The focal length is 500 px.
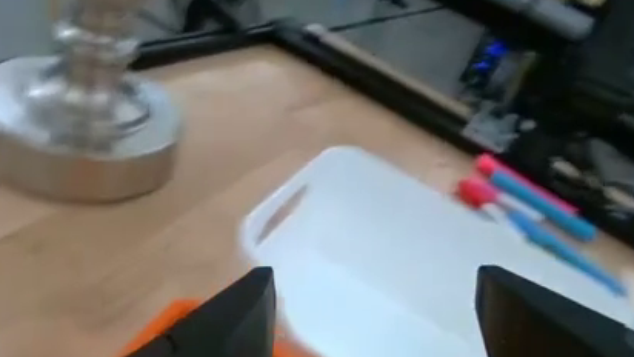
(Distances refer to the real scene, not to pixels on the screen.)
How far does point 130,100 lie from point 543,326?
0.31m

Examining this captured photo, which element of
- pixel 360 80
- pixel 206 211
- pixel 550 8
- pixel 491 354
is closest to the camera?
pixel 491 354

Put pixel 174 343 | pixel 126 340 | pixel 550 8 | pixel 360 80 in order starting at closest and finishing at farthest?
1. pixel 174 343
2. pixel 126 340
3. pixel 360 80
4. pixel 550 8

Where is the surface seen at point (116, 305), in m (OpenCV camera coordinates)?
(-0.102, 0.065, 0.252)

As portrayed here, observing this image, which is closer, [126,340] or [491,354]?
[491,354]

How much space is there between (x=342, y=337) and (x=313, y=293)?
3.0 cm

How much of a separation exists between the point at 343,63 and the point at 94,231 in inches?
17.57

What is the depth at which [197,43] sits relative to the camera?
0.54m

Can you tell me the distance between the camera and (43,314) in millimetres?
233

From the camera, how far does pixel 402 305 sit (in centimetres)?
27.6

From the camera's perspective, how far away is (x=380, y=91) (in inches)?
24.60

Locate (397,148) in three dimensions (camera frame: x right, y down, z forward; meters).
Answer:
(0.087, -0.032, 0.540)

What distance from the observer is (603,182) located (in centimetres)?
58.8

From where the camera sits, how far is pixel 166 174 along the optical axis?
344mm

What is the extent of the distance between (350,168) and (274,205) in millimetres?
71

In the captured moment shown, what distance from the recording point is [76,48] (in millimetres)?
291

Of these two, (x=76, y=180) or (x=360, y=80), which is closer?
(x=76, y=180)

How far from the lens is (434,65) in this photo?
3.31m

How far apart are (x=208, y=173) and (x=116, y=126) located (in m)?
0.08

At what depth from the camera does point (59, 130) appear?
0.963 feet

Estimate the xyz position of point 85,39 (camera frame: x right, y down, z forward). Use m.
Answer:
(-0.134, -0.080, 0.291)

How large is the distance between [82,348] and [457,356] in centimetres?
19.5

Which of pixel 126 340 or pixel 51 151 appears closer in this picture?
pixel 126 340
